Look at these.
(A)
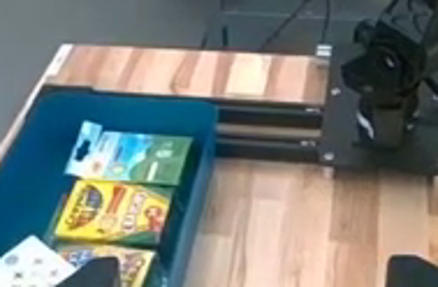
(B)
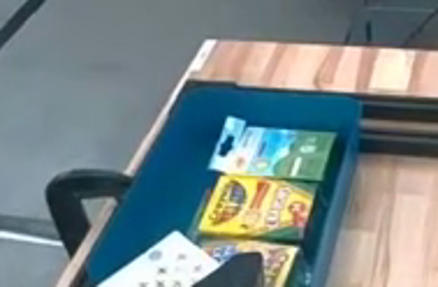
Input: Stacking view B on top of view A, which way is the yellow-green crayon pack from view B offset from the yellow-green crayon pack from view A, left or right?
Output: right
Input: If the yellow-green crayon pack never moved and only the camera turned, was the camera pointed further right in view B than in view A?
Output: no
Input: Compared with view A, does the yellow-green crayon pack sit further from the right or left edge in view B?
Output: left
